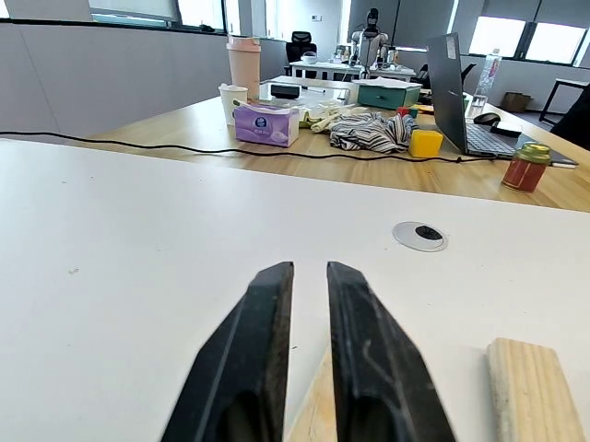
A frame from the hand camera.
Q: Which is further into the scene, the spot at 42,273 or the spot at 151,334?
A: The spot at 42,273 is the more distant one.
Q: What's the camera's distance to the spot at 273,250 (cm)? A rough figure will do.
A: It's about 28 cm away.
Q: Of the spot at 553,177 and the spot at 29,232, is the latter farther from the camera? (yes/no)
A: no
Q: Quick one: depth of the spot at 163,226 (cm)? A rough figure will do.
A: Roughly 30 cm.
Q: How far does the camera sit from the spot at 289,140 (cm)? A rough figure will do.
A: About 61 cm.
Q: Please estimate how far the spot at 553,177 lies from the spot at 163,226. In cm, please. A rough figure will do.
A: Approximately 70 cm.
